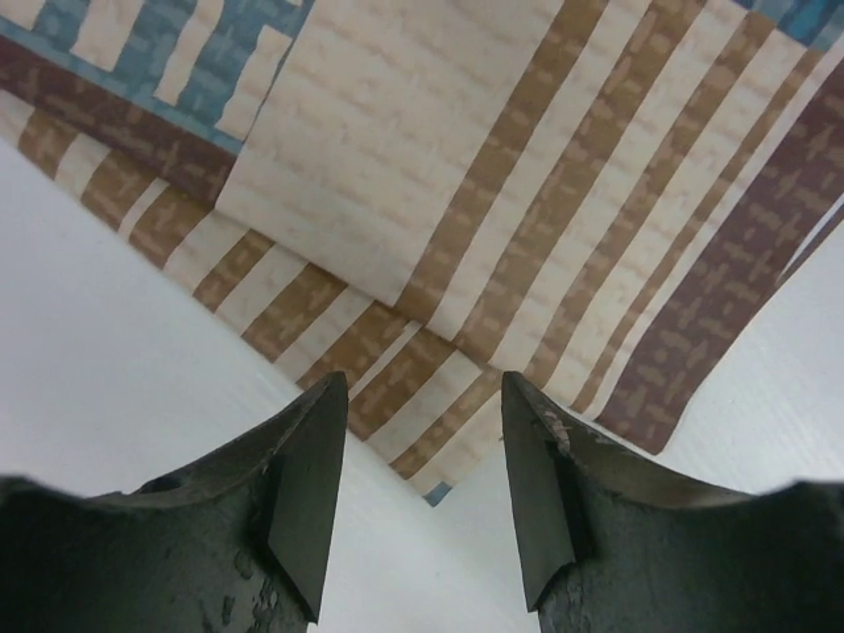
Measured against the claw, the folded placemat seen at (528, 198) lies right.
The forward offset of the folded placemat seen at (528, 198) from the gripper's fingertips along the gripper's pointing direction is 53mm.
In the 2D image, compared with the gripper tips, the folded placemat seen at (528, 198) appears higher.
